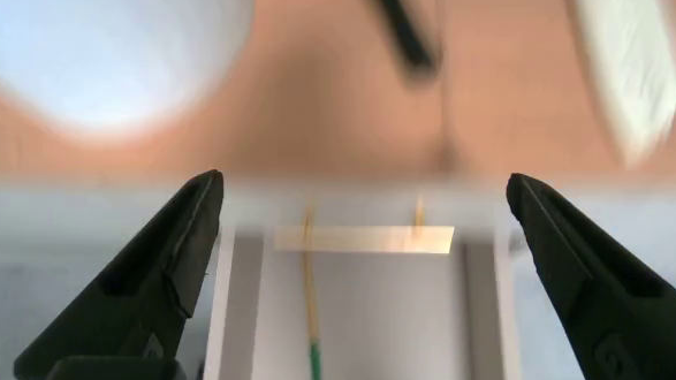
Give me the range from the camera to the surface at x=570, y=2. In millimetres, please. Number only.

210

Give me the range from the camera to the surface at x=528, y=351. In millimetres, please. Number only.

851

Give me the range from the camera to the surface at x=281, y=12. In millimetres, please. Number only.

229

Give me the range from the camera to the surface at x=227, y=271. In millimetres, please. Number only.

494

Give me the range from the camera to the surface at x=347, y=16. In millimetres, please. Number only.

224

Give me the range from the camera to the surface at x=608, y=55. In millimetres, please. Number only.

197

